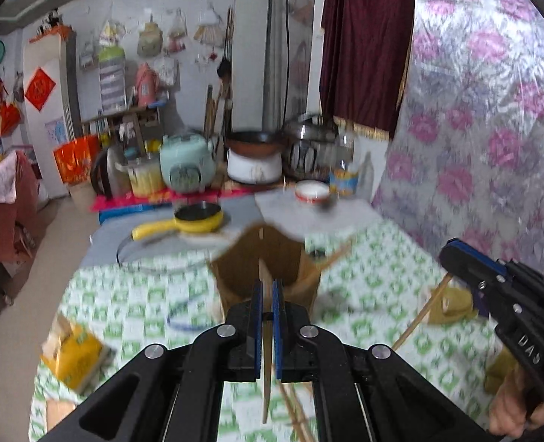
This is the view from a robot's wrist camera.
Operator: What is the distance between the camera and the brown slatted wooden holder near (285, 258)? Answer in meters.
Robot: 0.358 m
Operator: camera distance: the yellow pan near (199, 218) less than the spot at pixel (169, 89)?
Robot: yes
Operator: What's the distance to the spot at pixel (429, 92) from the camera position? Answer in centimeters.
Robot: 47.9 cm
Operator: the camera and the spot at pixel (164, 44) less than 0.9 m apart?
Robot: no
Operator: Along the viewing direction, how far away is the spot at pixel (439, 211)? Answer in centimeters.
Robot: 57.0 cm
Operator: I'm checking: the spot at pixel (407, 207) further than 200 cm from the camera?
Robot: no
